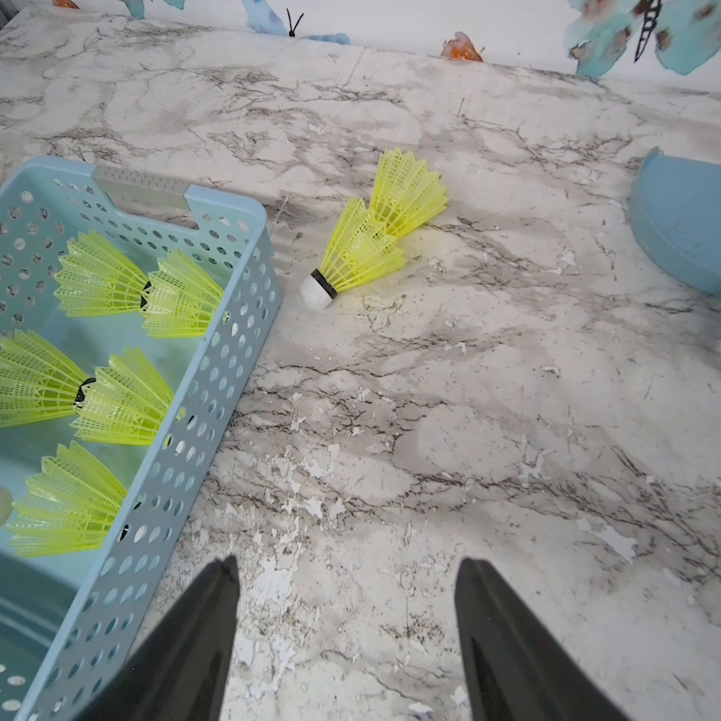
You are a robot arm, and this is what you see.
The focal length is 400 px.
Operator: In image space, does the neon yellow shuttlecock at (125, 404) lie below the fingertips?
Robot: No.
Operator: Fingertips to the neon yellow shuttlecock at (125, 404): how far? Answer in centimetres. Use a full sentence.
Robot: From the fingertips, the distance to the neon yellow shuttlecock at (125, 404) comes to 20.4cm.
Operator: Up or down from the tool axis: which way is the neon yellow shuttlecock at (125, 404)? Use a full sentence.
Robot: In the end effector's frame, the vertical direction toward the neon yellow shuttlecock at (125, 404) is down.
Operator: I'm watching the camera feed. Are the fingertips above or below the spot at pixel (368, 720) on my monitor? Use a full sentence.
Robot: In the photo, the fingertips are above the spot at pixel (368, 720).
